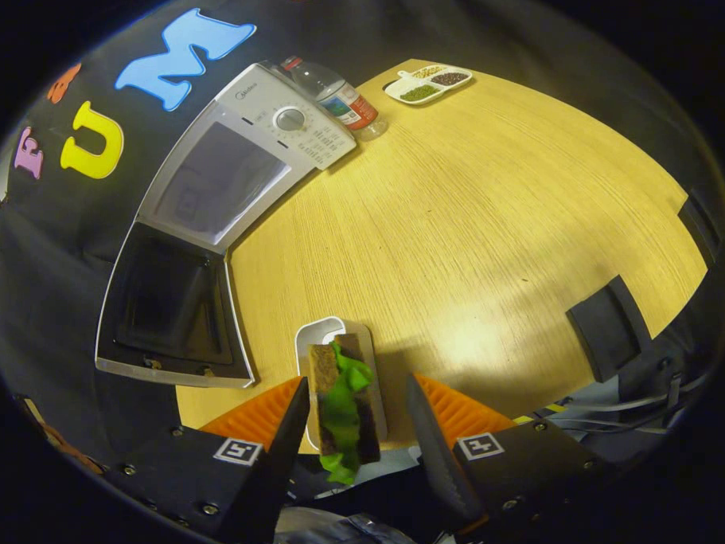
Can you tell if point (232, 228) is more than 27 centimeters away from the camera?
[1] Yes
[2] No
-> [1] Yes
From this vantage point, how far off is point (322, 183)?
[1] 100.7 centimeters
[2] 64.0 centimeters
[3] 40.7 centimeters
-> [3] 40.7 centimeters
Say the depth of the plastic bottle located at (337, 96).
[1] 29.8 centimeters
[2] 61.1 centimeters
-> [1] 29.8 centimeters
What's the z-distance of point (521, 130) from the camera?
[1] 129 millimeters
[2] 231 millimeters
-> [2] 231 millimeters
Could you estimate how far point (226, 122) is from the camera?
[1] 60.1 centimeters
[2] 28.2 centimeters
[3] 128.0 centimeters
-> [2] 28.2 centimeters
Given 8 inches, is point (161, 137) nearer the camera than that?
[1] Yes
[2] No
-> [2] No
